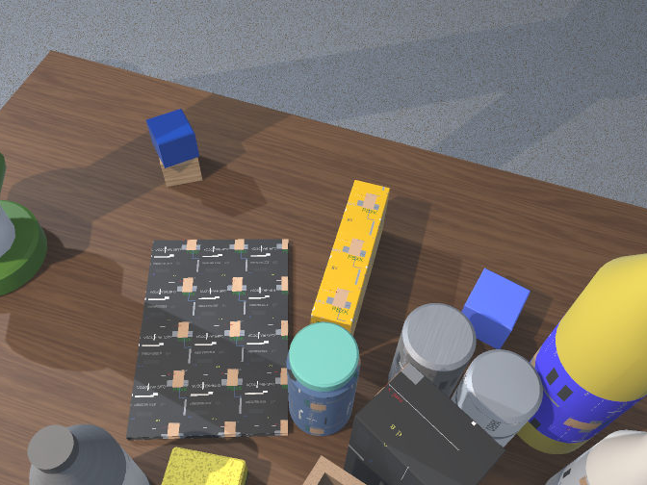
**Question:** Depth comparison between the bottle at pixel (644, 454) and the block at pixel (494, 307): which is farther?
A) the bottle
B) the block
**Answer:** B

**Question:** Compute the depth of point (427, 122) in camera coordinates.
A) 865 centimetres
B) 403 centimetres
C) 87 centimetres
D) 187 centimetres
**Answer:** D

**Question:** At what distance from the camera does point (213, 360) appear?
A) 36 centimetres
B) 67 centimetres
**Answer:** B

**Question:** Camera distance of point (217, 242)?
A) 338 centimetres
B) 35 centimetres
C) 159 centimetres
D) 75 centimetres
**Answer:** D

